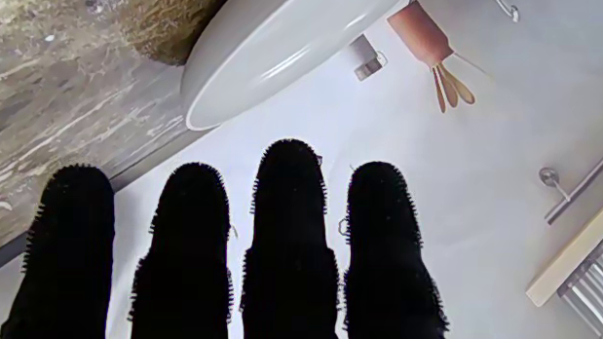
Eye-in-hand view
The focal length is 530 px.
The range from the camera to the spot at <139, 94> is 0.362 m.
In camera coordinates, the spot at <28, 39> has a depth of 0.212 m.
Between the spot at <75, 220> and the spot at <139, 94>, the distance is 0.274 m.
